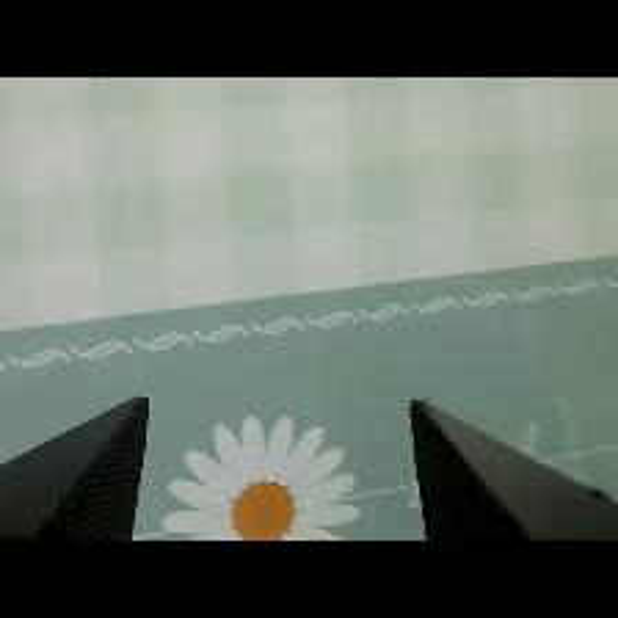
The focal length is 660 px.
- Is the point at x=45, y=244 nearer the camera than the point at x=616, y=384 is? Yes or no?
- Yes.
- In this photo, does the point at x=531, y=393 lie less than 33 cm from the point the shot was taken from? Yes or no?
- No.
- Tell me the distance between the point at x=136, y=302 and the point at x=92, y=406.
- 6.5 cm.
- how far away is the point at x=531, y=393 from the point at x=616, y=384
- 6.3 cm.
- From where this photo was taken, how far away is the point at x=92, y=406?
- 37.7 cm.
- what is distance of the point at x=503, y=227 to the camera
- 42.7 cm.
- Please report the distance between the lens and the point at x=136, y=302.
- 38.2 cm.
